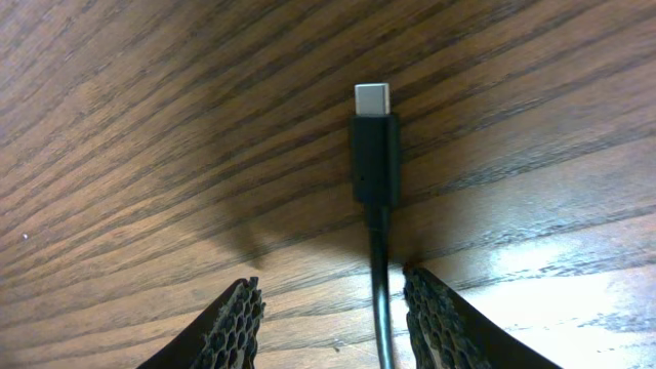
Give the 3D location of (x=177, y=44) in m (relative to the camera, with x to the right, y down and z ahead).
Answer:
(-0.038, -0.036, 0.087)

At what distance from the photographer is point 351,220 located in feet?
0.305

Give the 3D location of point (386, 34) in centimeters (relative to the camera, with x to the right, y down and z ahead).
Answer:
(1.4, -3.3, 7.5)

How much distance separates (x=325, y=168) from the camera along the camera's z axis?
8.9cm

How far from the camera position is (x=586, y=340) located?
9.0 cm

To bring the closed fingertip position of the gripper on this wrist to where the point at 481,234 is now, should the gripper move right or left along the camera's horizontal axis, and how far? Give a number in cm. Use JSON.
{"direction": "right", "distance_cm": 4.1}

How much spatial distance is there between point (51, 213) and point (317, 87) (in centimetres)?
11.0

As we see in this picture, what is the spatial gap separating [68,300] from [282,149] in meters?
0.119

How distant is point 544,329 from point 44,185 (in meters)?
0.166

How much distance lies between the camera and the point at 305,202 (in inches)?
3.71

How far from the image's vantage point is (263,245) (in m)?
0.103

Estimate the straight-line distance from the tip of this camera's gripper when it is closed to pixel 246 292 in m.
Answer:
0.023

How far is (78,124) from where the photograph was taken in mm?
103

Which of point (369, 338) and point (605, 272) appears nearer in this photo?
point (605, 272)

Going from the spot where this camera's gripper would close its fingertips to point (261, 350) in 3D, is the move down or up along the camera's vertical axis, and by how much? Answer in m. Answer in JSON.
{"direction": "down", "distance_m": 0.026}

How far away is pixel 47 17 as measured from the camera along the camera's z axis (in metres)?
0.092

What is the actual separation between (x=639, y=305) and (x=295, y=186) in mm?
93

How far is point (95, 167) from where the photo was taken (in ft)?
0.352

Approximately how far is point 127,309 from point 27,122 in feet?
0.245

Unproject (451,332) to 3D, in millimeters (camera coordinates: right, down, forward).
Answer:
(29, 34, 75)

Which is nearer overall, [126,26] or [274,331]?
[126,26]

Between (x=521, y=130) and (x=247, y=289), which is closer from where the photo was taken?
(x=521, y=130)

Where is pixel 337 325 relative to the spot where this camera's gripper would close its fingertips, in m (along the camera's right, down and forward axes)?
(0.004, 0.011, 0.013)

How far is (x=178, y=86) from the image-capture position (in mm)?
91

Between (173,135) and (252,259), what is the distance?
0.045m
